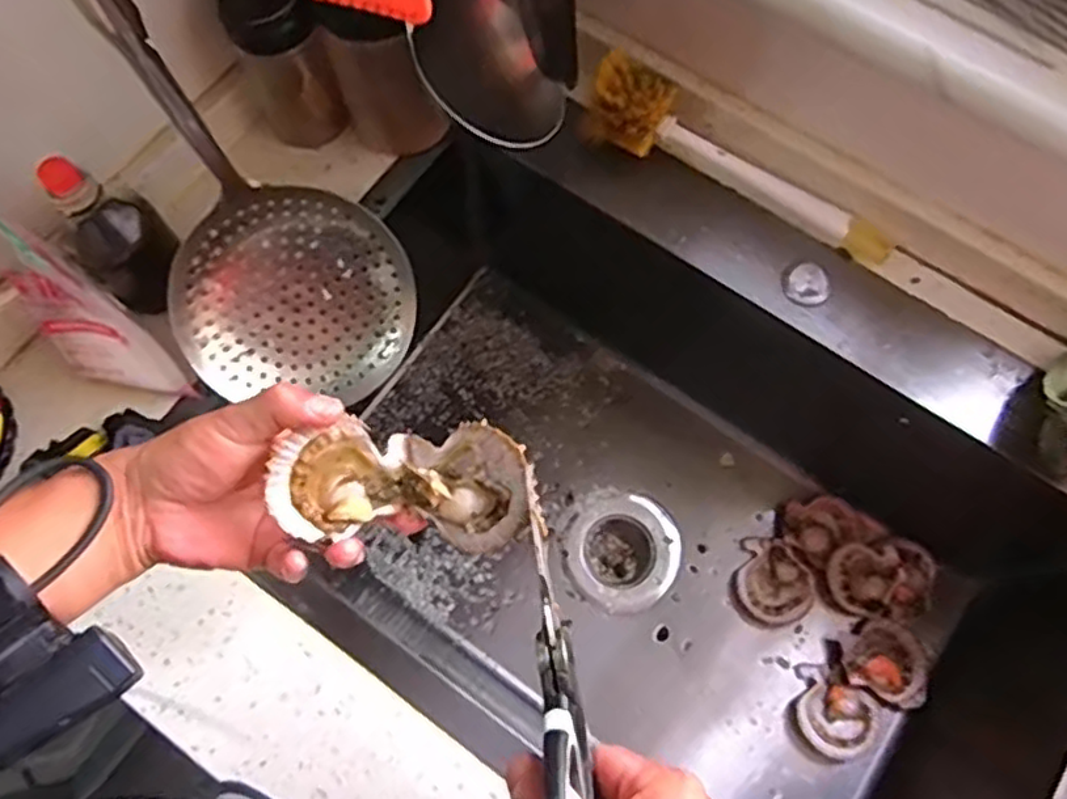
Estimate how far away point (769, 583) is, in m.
0.718
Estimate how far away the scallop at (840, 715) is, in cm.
69.8
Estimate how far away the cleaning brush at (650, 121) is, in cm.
59.7
